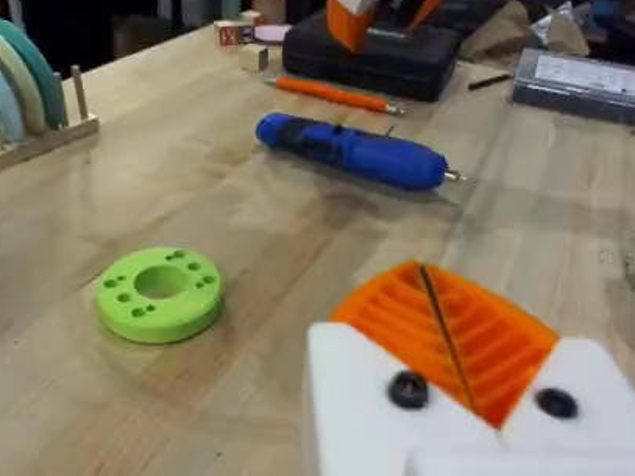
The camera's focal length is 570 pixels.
Query: Need the closer of the point at column 100, row 462 and the point at column 56, row 292 to the camera.
A. the point at column 100, row 462
B. the point at column 56, row 292
Result: A
Query: what is distance between the point at column 49, row 473 and the point at column 56, row 292
A. 323 mm
B. 151 mm
Result: B
Query: Determine whether the point at column 5, row 320 is located at a distance greater than 900 mm from the camera.
A. Yes
B. No
Result: B
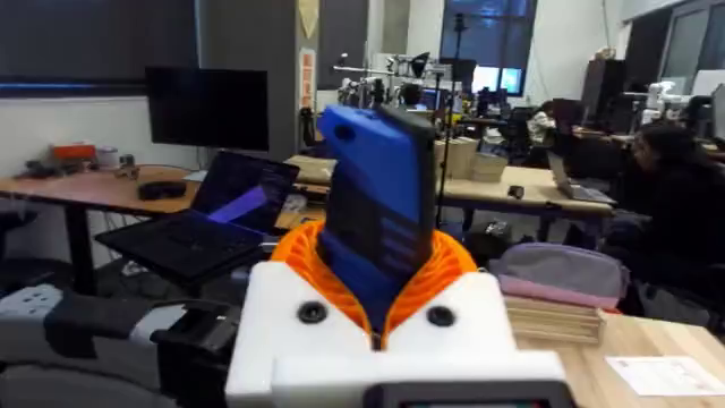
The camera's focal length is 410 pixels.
Query: Need the closer of the point at column 642, row 75 and the point at column 22, row 69 to the camera.
A. the point at column 22, row 69
B. the point at column 642, row 75
Result: A
Query: what is distance between the point at column 630, row 244 and the point at column 642, row 75
A. 4705 mm
B. 21627 mm
C. 2194 mm
D. 10087 mm
Result: A
Query: Determine whether the point at column 630, row 244 is located at a distance greater than 3100 mm from the camera.
A. Yes
B. No
Result: B
